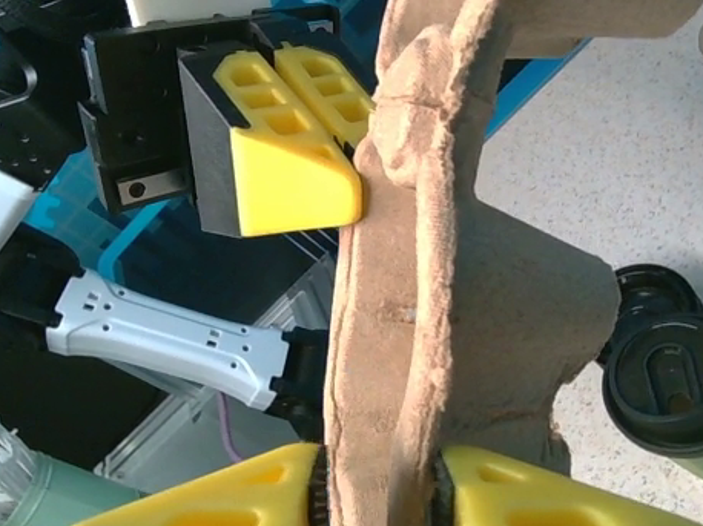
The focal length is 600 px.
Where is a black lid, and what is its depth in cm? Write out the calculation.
Location: (685, 381)
Endpoints: (685, 315), (685, 454)
Span in pixels = 454 - 315 = 139 px
Physical span ≈ 8.0 cm
Distance from the camera = focal length * physical span / span in pixels = 600 * 8.0 / 139 = 34.5 cm
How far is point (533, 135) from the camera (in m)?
0.732
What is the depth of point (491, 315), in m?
0.099
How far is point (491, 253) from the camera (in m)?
0.100
